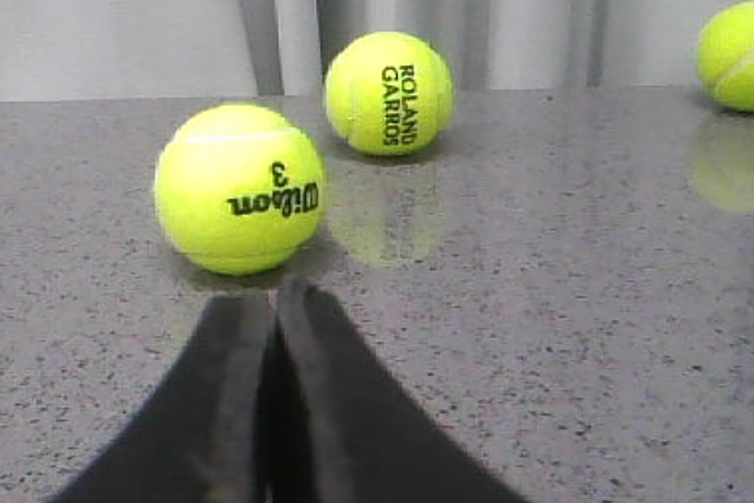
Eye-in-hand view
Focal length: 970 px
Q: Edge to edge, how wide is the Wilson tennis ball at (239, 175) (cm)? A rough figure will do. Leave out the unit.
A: 7
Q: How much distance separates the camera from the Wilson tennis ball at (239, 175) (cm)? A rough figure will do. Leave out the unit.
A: 36
